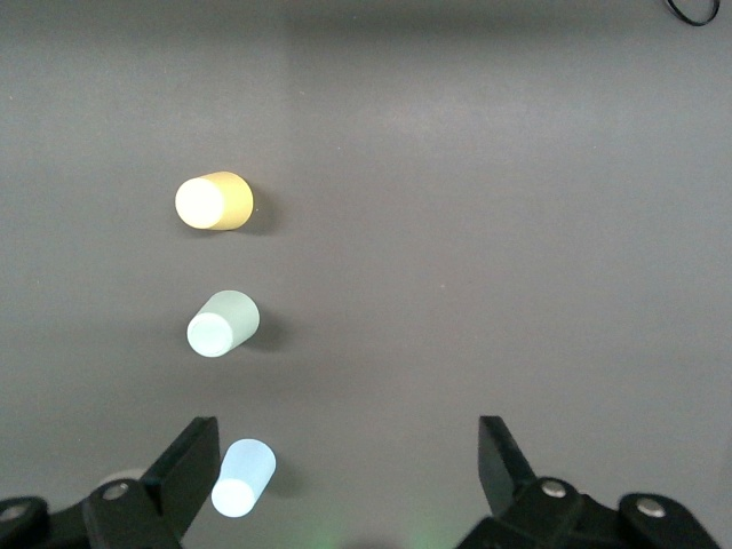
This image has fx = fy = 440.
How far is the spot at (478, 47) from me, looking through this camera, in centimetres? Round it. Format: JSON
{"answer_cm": 54}
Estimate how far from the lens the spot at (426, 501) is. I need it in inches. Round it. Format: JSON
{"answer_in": 26}
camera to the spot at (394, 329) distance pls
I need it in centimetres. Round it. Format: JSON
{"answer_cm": 61}
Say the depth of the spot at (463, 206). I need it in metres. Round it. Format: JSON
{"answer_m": 0.58}
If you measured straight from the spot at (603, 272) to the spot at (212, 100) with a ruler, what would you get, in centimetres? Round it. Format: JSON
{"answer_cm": 56}
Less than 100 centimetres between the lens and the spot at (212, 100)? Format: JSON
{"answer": true}
